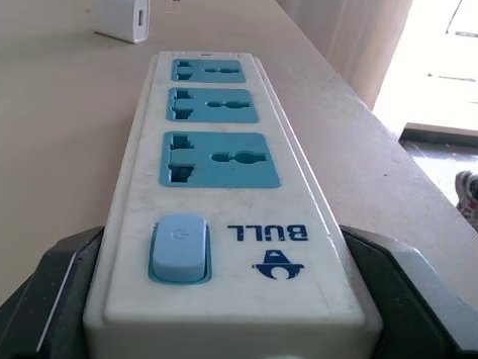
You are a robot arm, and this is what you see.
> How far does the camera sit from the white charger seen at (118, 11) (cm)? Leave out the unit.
30.0
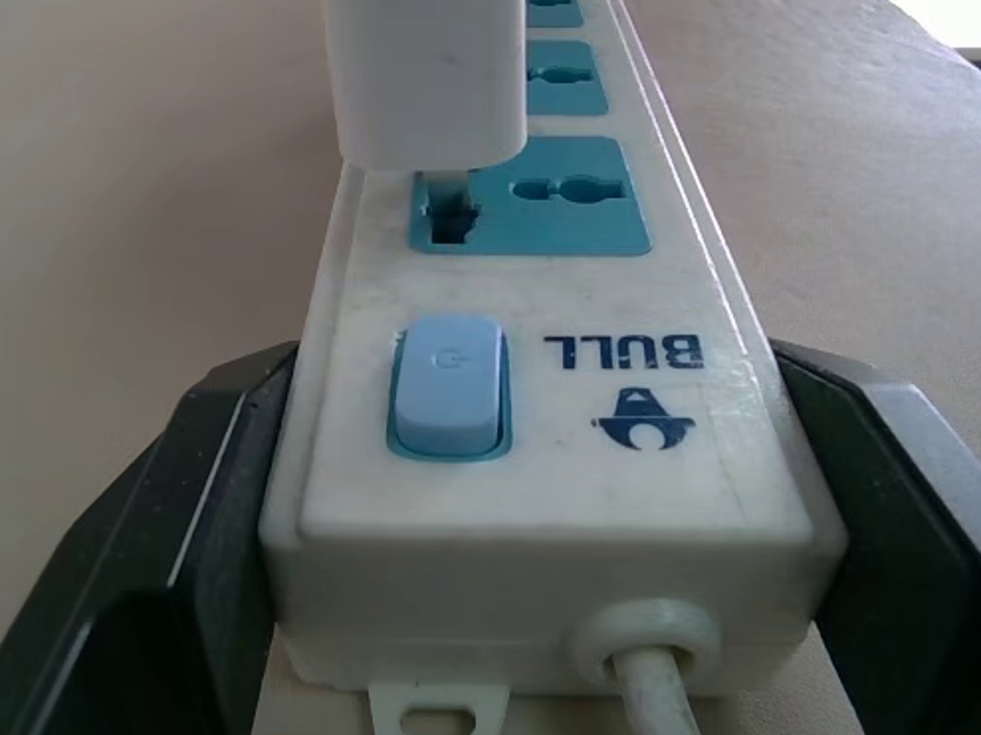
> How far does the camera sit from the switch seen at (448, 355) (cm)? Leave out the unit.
8.4
